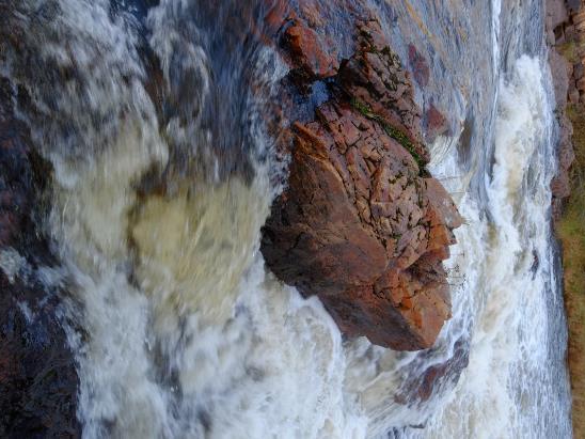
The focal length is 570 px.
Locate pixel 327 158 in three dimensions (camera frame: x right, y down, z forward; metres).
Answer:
(0.26, -0.45, 4.23)

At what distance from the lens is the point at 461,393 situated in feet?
26.3

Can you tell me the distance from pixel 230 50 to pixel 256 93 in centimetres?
34

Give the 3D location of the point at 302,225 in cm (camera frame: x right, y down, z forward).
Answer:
(8, 5, 437)

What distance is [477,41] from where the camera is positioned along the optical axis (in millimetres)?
7297

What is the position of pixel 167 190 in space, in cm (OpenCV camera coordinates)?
(-86, -20, 392)

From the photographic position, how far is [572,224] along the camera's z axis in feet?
35.9

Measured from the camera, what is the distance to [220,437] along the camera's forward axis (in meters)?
4.60

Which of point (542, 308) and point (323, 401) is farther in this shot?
point (542, 308)

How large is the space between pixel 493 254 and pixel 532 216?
6.47 feet

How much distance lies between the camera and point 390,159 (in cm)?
466

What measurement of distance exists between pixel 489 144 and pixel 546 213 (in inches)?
101

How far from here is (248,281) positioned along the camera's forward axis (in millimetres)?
4697

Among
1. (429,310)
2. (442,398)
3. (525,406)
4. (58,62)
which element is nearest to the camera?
(58,62)

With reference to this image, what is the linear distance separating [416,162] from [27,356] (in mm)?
3419

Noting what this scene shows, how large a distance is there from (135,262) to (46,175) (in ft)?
2.82

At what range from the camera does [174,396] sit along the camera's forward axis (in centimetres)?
439

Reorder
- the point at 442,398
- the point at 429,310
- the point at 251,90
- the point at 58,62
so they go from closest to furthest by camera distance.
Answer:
the point at 58,62 → the point at 251,90 → the point at 429,310 → the point at 442,398

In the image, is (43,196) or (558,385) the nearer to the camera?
(43,196)

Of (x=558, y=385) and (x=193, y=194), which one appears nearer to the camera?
(x=193, y=194)

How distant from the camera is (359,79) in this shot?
451 centimetres

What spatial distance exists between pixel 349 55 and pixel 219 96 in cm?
115

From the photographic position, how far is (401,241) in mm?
4722
